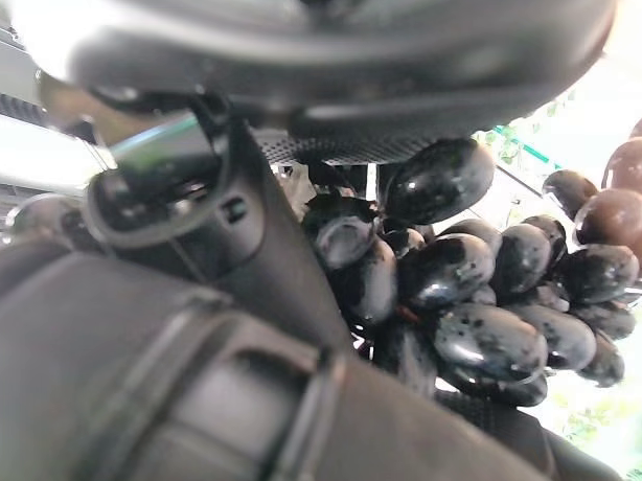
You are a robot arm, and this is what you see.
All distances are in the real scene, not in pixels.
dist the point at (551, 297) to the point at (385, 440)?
Approx. 8.3 cm.

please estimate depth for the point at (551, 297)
Approx. 10.4 cm.

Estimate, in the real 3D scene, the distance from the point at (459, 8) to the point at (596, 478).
Approx. 11.7 cm.

